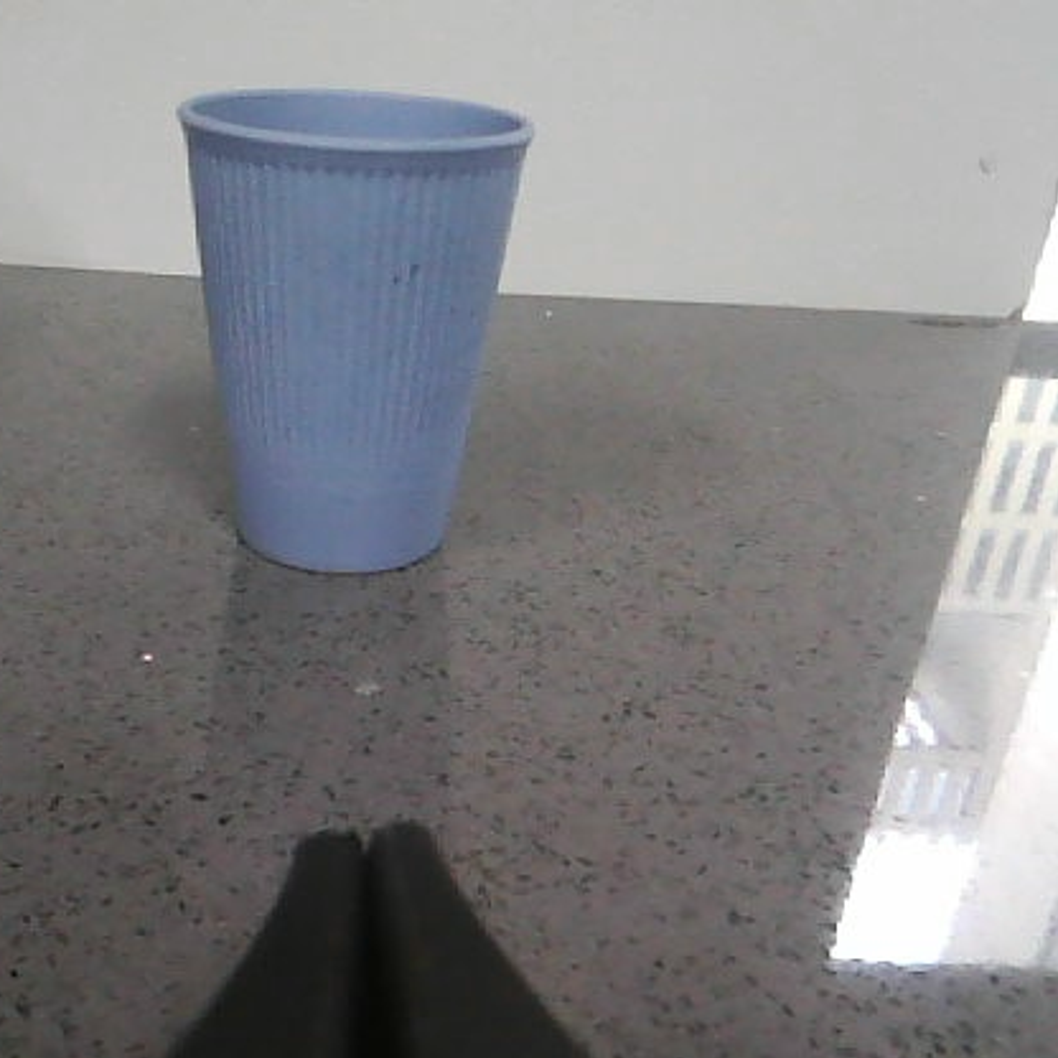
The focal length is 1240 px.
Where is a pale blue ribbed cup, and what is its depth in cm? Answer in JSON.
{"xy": [349, 209], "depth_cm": 25.4}
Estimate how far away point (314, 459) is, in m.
0.29
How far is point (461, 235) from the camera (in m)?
0.26
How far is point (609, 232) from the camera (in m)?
0.57
